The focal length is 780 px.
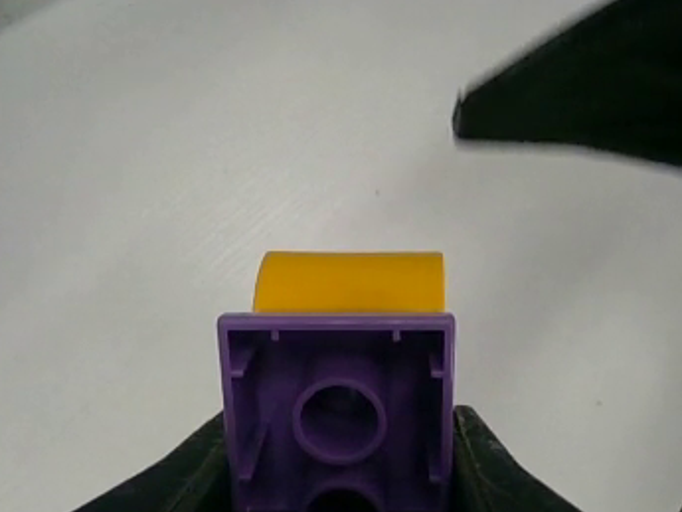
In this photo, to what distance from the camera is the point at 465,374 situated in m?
0.452

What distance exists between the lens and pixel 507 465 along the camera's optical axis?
106 millimetres

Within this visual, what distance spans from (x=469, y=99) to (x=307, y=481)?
0.091 m

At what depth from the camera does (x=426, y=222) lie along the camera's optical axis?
1.549 feet

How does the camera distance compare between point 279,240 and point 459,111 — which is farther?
point 279,240

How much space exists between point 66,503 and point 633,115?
296 mm

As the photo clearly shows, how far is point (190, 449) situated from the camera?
0.114 metres

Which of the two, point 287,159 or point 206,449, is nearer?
point 206,449

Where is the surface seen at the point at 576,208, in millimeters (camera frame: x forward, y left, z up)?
(527, -161, 32)

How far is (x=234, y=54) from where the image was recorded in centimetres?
45.1

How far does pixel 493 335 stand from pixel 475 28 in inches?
8.32

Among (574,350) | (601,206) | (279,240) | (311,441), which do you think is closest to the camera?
(311,441)

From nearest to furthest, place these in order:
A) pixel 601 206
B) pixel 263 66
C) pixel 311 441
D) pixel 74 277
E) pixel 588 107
pixel 311 441 → pixel 588 107 → pixel 74 277 → pixel 263 66 → pixel 601 206

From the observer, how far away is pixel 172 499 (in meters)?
0.094

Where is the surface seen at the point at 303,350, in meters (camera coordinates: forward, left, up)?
(0.116, 0.006, -0.014)

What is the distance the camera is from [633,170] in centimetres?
56.1

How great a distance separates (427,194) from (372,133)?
0.050 m

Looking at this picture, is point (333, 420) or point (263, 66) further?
point (263, 66)

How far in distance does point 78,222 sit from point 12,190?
3.2 centimetres

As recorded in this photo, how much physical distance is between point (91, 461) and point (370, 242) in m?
0.194

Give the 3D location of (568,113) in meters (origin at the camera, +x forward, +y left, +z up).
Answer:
(0.165, -0.048, 0.030)

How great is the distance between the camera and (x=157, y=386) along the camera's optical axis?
0.378 m

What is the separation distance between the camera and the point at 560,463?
461 mm
